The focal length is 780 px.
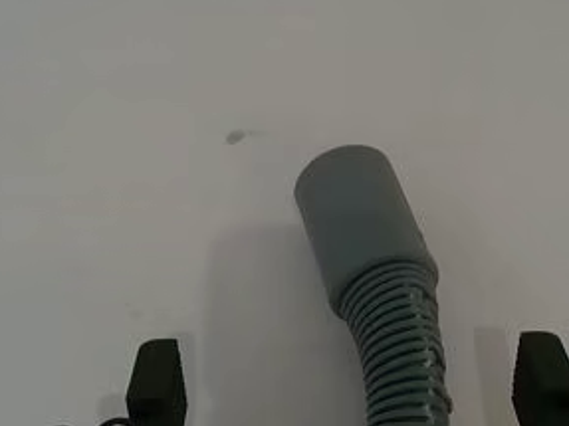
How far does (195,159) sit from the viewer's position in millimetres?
239

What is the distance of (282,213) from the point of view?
224 millimetres

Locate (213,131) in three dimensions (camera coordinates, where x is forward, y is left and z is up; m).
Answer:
(0.246, 0.022, 0.025)

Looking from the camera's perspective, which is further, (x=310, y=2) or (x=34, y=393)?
(x=310, y=2)

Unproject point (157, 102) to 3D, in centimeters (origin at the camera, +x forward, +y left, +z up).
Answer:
(25.6, 4.1, 3.5)

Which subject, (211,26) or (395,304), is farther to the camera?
(211,26)

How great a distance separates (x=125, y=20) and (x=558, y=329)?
0.603 ft

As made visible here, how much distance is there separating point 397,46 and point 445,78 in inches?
0.85

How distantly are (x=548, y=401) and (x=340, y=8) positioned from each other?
0.170m

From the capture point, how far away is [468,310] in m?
0.198

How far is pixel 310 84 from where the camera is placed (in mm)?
257

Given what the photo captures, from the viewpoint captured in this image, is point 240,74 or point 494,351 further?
point 240,74

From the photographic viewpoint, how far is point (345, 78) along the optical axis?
257 mm

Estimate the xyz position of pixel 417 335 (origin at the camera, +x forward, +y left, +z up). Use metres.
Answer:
(0.168, -0.029, -0.027)

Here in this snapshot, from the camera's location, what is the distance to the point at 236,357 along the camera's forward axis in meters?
0.195

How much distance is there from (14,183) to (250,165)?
0.234ft

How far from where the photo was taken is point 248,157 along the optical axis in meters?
0.238

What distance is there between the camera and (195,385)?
192mm

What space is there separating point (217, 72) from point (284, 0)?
0.043 m

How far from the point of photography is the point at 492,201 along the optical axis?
0.726ft

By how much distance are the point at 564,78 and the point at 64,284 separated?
0.166 m
